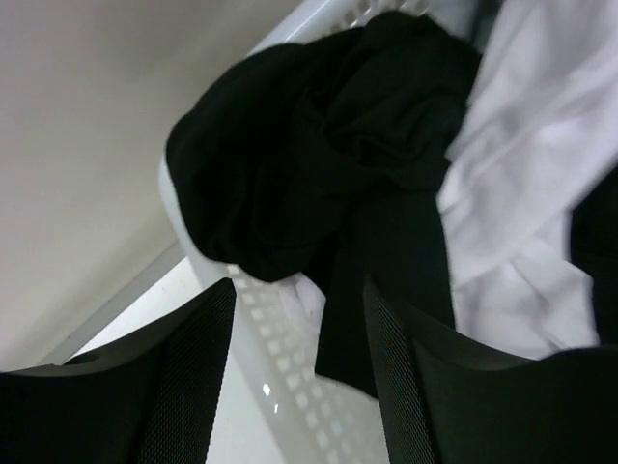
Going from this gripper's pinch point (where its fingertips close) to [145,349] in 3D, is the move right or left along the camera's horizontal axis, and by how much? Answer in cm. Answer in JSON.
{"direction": "left", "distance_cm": 3.0}

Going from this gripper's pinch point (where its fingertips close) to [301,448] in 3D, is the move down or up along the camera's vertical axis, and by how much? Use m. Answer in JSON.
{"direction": "down", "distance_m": 0.086}

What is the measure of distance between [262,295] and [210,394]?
0.111 m

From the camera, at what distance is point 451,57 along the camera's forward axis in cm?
20.8

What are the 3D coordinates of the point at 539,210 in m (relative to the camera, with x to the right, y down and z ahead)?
(0.099, -0.011, 0.163)

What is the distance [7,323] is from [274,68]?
0.337m

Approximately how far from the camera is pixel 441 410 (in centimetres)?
6.1

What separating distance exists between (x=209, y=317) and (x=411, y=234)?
0.118 m

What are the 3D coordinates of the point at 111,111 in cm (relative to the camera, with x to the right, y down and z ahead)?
(-11.7, -7.3, 22.2)

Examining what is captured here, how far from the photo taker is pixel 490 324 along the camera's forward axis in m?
0.184

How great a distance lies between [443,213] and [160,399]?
15.7 cm

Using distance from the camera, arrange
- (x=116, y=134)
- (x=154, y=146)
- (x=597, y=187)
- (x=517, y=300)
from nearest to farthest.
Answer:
(x=597, y=187)
(x=517, y=300)
(x=116, y=134)
(x=154, y=146)

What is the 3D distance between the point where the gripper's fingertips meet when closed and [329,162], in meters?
0.067

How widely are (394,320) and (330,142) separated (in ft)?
0.372

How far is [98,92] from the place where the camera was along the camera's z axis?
0.209 metres

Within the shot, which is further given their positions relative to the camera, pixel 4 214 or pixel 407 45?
pixel 4 214

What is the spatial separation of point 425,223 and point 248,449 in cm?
23.8

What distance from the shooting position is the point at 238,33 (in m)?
0.224

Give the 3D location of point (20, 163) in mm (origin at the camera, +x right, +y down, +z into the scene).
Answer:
(-169, -42, 219)

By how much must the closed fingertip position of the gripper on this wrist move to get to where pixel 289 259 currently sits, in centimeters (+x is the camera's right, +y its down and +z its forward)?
(-0.7, -0.6, 6.8)

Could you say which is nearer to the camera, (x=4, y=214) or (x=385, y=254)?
(x=385, y=254)

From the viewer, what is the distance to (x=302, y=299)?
0.230 meters

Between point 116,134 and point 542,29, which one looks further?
point 116,134

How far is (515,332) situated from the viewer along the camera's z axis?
17.6cm

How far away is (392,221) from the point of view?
0.199 metres

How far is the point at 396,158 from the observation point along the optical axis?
192 mm

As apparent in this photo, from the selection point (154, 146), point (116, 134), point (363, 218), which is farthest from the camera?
point (154, 146)
